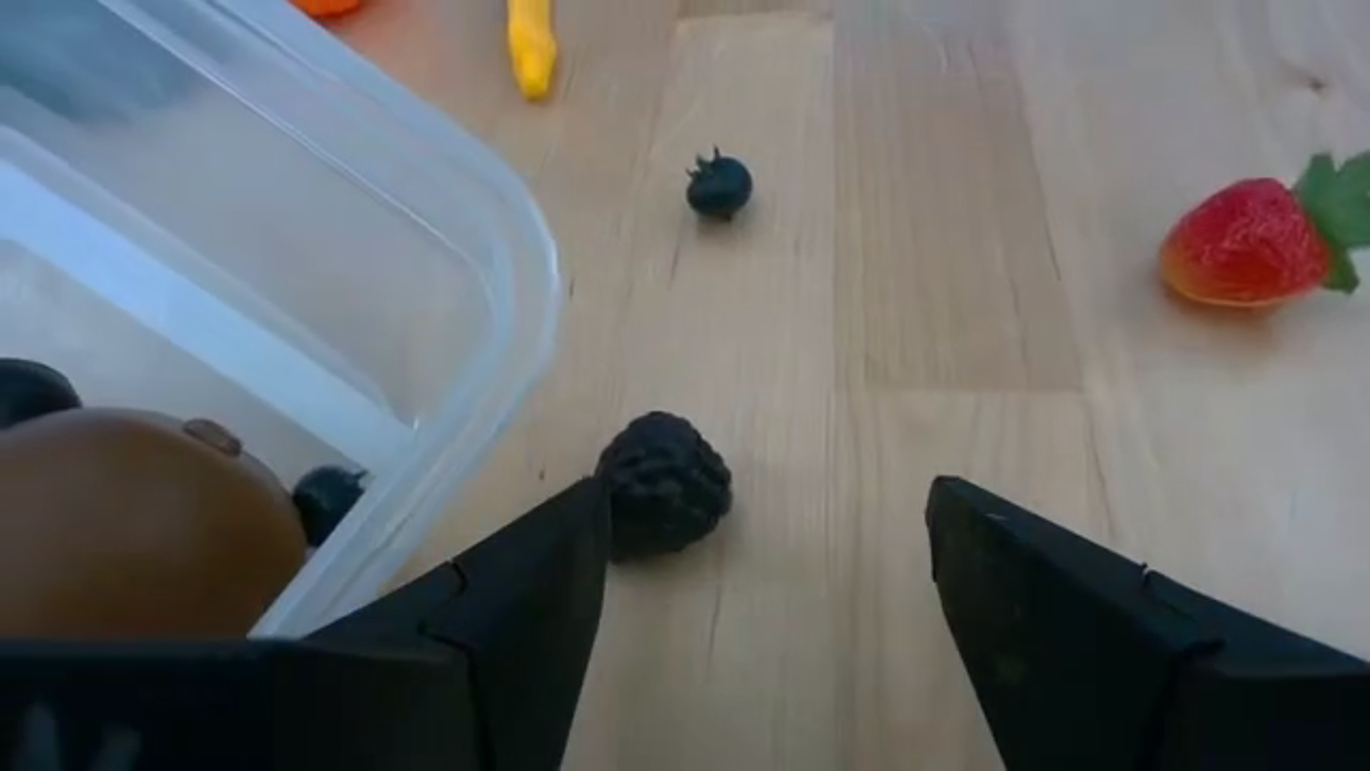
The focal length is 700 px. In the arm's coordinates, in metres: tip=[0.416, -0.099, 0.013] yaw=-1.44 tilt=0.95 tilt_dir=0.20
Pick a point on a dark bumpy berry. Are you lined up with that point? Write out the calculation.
Dark bumpy berry: pixel (664, 470)
Where the gripper would land, going straight down: (758, 555)
Offset right in the picture ≈ -0.016 m
Offset up in the picture ≈ 0.011 m
Picture right, in the arm's axes = (cos(yaw), sin(yaw)) = (cos(-1.44), sin(-1.44)) = (0.130, -0.991)
Picture up, in the arm's axes = (-sin(yaw), cos(yaw)) = (0.991, 0.130)
Move = offset right × picture right + offset up × picture up = -0.016 × (0.130, -0.991) + 0.011 × (0.991, 0.130) = (0.009, 0.017) m
New position = tip + move = (0.416, -0.099) + (0.009, 0.017) = (0.425, -0.082) m
Distance to move = √(0.009² + 0.017²) = 0.019 m
Lined up (within 0.02 m)? 0.019 < 0.02, so yes
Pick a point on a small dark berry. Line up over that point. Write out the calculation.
Small dark berry: pixel (720, 178)
Where the gripper would land, going straight down: (758, 555)
Offset right in the picture ≈ -0.004 m
Offset up in the picture ≈ 0.084 m
Picture right, in the arm's axes = (cos(yaw), sin(yaw)) = (cos(-1.44), sin(-1.44)) = (0.130, -0.991)
Picture up, in the arm's axes = (-sin(yaw), cos(yaw)) = (0.991, 0.130)
Move = offset right × picture right + offset up × picture up = -0.004 × (0.130, -0.991) + 0.084 × (0.991, 0.130) = (0.083, 0.015) m
New position = tip + move = (0.416, -0.099) + (0.083, 0.015) = (0.499, -0.084) m
Distance to move = √(0.083² + 0.015²) = 0.084 m
Lined up already (within 0.02 m)? 0.084 ≥ 0.02, so no
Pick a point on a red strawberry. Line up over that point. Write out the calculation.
Red strawberry: pixel (1257, 247)
Where the gripper would land, going straight down: (758, 555)
Offset right in the picture ≈ 0.095 m
Offset up in the picture ≈ 0.048 m
Picture right, in the arm's axes = (cos(yaw), sin(yaw)) = (cos(-1.44), sin(-1.44)) = (0.130, -0.991)
Picture up, in the arm's axes = (-sin(yaw), cos(yaw)) = (0.991, 0.130)
Move = offset right × picture right + offset up × picture up = 0.095 × (0.130, -0.991) + 0.048 × (0.991, 0.130) = (0.060, -0.088) m
New position = tip + move = (0.416, -0.099) + (0.060, -0.088) = (0.476, -0.187) m
Distance to move = √(0.060² + (-0.088)²) = 0.107 m
Lined up already (within 0.02 m)? 0.107 ≥ 0.02, so no
